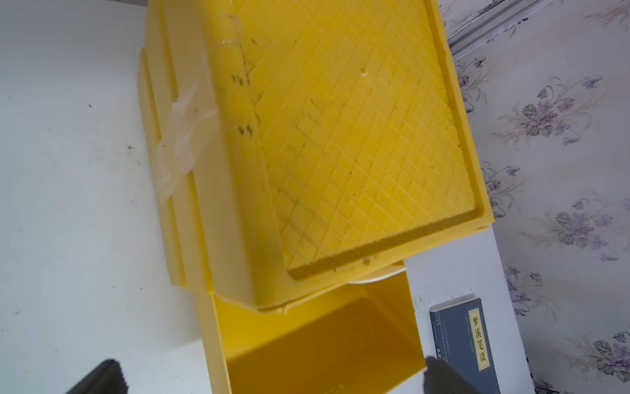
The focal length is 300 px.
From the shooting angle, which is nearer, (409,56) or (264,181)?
(264,181)

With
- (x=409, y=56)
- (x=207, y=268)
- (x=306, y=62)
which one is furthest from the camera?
(x=409, y=56)

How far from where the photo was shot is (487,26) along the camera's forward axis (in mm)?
694

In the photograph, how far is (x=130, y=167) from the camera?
296 millimetres

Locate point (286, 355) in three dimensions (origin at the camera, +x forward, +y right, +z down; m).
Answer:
(0.287, -0.029, 0.142)

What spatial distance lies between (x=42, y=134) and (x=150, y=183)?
10.1cm

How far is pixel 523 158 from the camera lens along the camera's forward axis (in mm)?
702

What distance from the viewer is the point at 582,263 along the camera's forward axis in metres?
0.65

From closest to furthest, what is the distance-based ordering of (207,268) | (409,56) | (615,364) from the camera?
(207,268), (409,56), (615,364)

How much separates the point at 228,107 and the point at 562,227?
2.497ft

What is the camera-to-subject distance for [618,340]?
2.065 ft

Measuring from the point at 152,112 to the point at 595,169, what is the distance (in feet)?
2.46

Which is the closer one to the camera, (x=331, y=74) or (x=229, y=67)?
(x=229, y=67)

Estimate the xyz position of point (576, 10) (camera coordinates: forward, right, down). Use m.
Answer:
(0.605, 0.459, -0.311)

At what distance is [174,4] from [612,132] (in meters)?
0.74

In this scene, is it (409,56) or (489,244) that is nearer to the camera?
(409,56)

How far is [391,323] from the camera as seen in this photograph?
1.047 ft

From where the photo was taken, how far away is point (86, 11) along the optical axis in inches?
11.78

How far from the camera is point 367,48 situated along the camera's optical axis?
0.19 metres

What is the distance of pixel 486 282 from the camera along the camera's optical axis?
2.046 ft

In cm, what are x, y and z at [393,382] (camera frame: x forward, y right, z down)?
(27.1, 6.6, 15.1)

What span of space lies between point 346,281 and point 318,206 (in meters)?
0.04

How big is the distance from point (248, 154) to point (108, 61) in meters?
0.28
